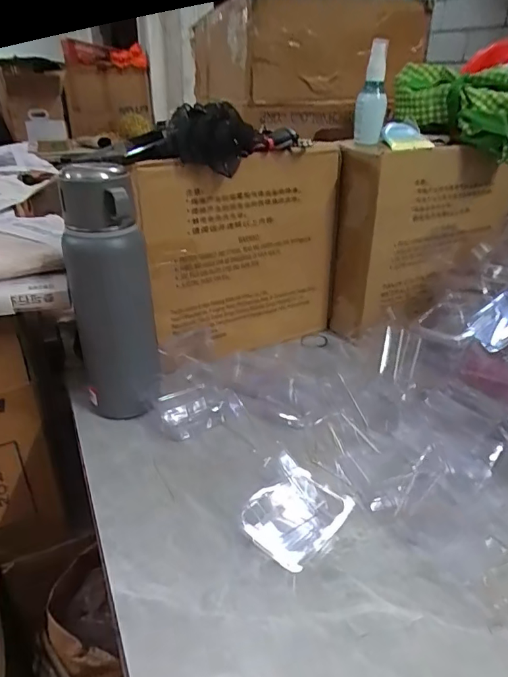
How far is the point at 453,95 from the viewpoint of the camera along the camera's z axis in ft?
2.092

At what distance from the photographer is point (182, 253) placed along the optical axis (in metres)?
0.600

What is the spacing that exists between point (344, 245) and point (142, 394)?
361 mm

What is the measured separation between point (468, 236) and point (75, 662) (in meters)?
0.818

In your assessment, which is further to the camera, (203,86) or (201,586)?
(203,86)

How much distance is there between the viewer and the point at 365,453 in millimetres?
494

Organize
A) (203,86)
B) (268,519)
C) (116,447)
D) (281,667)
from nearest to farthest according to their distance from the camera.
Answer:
(281,667)
(268,519)
(116,447)
(203,86)

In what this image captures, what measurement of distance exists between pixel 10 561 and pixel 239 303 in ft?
1.850

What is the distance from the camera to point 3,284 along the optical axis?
1.684ft

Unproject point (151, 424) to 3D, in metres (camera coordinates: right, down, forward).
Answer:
(-0.122, 0.103, 0.558)

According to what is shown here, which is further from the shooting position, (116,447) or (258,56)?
(258,56)

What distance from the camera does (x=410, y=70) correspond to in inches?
26.88

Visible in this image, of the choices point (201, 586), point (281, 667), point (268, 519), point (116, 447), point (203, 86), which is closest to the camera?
point (281, 667)

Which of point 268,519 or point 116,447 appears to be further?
point 116,447

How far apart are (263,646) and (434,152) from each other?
59.3cm

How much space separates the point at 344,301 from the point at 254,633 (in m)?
0.496

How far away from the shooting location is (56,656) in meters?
0.621

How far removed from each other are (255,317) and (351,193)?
218 mm

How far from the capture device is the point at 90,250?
486 millimetres

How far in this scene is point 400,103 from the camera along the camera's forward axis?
0.687 metres

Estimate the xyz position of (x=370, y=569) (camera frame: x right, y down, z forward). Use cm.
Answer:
(9.6, 18.9, 38.5)

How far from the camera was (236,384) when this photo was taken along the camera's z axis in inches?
23.20

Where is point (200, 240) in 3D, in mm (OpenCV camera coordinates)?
(-69, -127, 609)
